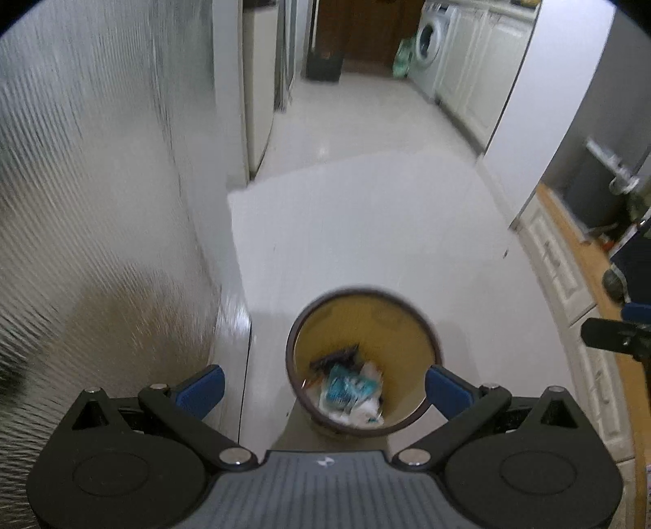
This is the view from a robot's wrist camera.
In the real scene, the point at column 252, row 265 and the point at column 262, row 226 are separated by 6.3 inches, point to point.
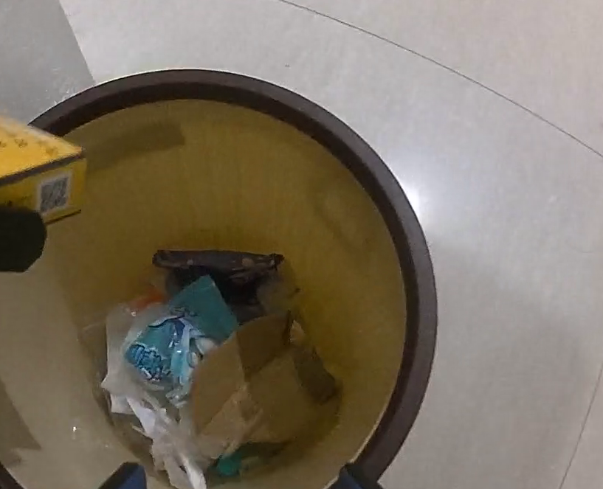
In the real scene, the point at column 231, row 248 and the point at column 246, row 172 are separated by 4.3 inches, point to point.
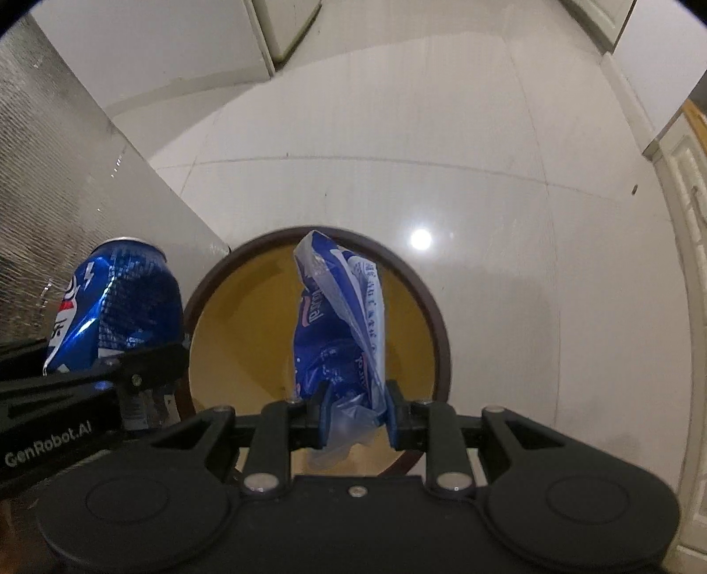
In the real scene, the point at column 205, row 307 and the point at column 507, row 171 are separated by 24.4 inches, point to point.
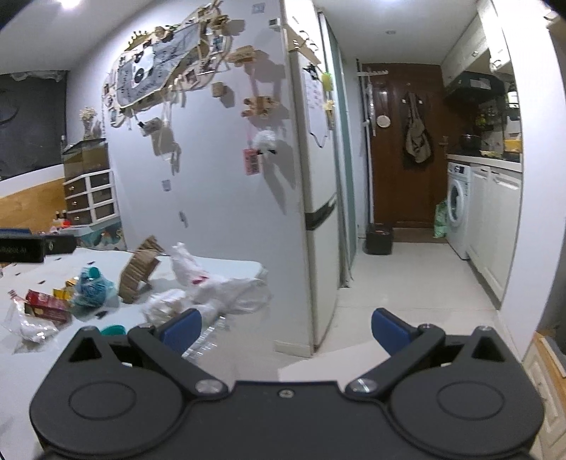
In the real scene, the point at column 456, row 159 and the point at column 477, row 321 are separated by 62.7 inches, point to point.
